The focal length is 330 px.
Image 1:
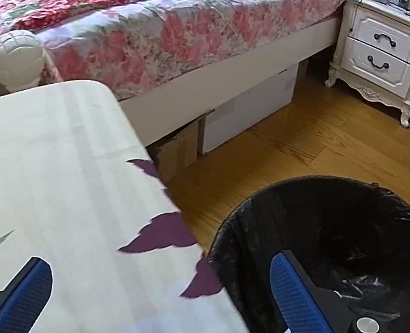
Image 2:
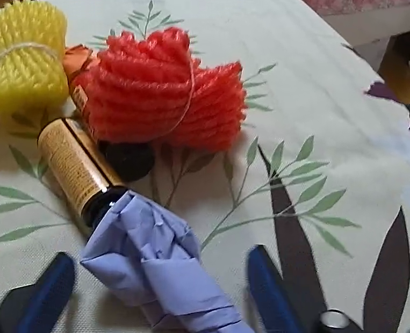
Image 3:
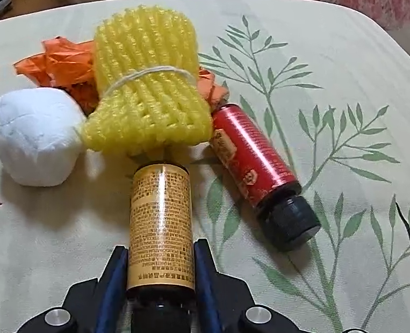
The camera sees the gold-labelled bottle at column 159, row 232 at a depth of 10.9 centimetres.
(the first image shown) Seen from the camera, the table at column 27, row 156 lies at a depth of 23.2 centimetres.
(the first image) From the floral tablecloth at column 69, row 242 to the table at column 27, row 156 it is 9.5 centimetres.
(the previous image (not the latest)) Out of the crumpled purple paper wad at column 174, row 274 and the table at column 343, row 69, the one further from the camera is the table.
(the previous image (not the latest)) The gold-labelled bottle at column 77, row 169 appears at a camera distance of 13.0 centimetres.
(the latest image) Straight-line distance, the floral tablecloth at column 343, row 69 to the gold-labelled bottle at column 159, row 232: 20.3 centimetres.
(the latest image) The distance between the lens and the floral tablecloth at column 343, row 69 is 23.6 centimetres.
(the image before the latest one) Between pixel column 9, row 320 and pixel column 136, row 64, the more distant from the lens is pixel column 136, row 64.
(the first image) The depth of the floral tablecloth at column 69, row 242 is 18.1 centimetres.
